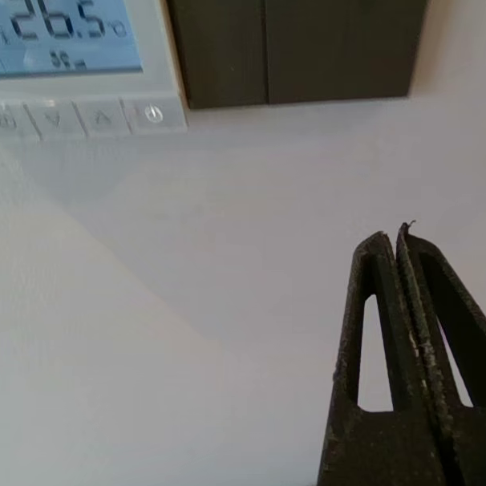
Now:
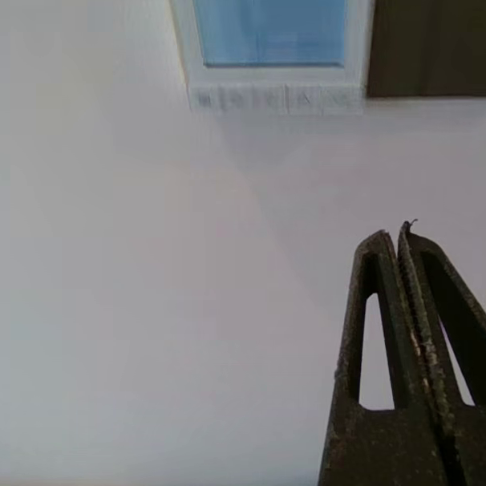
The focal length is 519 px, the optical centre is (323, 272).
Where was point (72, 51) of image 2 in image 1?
out of view
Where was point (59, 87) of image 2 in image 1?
out of view
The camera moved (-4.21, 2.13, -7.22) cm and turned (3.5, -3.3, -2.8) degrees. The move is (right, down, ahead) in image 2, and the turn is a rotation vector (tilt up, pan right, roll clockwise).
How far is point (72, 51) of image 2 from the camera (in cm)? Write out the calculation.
Match in image 1: out of view, so can't triangulate
Estimated depth ≈ 23.5 cm
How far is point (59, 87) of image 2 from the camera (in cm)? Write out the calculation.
Match in image 1: out of view, so can't triangulate
Estimated depth ≈ 24.6 cm
